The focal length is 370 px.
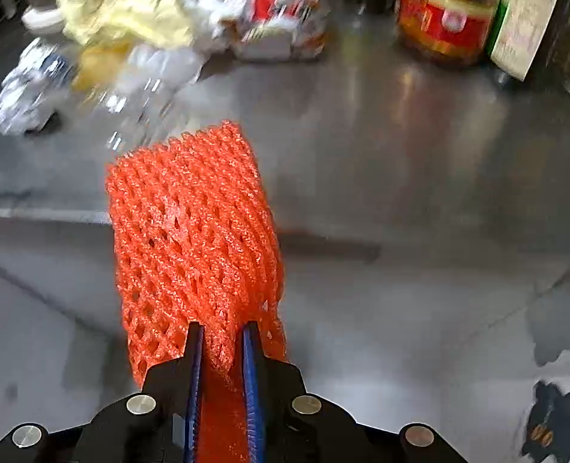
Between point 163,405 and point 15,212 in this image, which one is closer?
point 163,405

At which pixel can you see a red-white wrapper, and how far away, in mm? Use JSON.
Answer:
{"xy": [272, 12], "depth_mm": 232}

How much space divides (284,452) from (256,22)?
258mm

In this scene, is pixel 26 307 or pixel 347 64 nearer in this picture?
pixel 26 307

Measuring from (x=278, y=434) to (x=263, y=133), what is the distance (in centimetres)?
20.3

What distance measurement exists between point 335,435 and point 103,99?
0.298 metres

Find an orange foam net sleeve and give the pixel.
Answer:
(196, 234)

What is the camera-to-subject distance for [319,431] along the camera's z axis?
0.067 meters

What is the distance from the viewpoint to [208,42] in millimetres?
246

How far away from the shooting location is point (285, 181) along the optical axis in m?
0.222

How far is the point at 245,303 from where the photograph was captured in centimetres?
11.5

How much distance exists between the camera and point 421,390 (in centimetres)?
16.4

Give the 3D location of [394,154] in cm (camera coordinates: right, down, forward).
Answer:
(7.3, -5.0, 23.3)

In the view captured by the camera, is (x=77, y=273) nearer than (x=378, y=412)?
No

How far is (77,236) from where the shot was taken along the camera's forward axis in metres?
0.205

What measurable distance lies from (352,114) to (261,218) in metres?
0.151

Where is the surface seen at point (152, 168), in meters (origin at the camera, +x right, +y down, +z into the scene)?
(-0.055, -0.027, 0.147)

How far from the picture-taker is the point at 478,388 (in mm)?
163

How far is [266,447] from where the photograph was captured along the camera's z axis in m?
0.065
